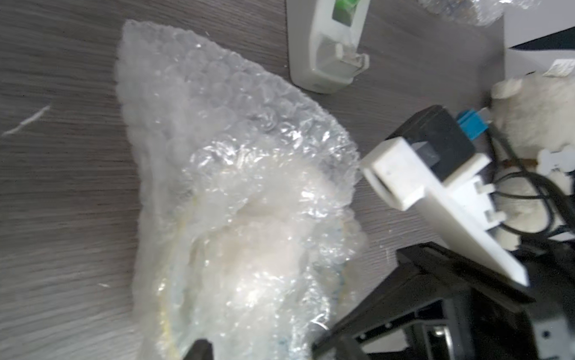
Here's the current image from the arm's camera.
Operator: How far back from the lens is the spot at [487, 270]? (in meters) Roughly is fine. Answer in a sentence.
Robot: The spot at [487, 270] lies at roughly 0.15 meters from the camera.
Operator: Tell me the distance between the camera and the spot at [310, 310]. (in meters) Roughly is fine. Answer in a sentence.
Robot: Measured from the camera, the spot at [310, 310] is 0.16 meters away.
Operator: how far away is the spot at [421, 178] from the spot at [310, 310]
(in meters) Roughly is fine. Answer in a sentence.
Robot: The Euclidean distance from the spot at [310, 310] to the spot at [421, 178] measures 0.09 meters.
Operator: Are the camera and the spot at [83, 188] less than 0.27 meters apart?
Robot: yes
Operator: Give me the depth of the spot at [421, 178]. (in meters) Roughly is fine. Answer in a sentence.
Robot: The distance between the camera and the spot at [421, 178] comes out to 0.14 meters.
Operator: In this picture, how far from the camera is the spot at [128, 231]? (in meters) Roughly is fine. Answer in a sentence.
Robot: The spot at [128, 231] appears at a camera distance of 0.16 meters.
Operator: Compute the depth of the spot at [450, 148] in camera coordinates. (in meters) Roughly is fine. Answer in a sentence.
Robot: The distance between the lens and the spot at [450, 148] is 0.14 meters.
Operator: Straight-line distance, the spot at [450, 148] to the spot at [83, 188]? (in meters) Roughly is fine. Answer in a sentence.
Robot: A string stretched from the spot at [450, 148] to the spot at [83, 188] would measure 0.18 meters.
